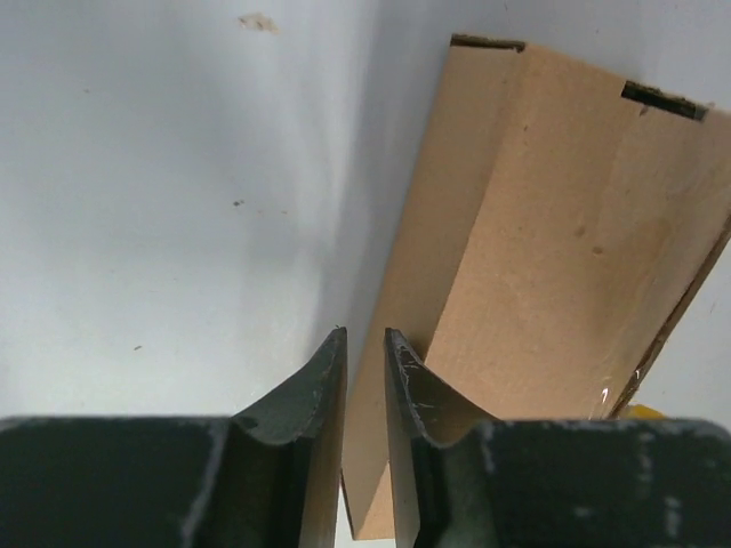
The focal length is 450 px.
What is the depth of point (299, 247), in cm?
16.2
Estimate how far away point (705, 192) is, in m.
0.133
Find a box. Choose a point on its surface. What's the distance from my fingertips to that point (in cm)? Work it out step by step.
Where the fingertips would meet: at (363, 330), depth ≈ 14.9 cm
Box: at (564, 228), depth ≈ 12.7 cm
Forward = object depth − fingertip depth = 12.7 − 14.9 = -2.2 cm
Right of the fingertips ≈ 5.8 cm
Down from the fingertips ≈ -3.2 cm
Total distance = √(forward² + right² + down²) = √((-2.2)² + 5.8² + (-3.2)²) = 7.0 cm
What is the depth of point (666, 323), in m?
0.158
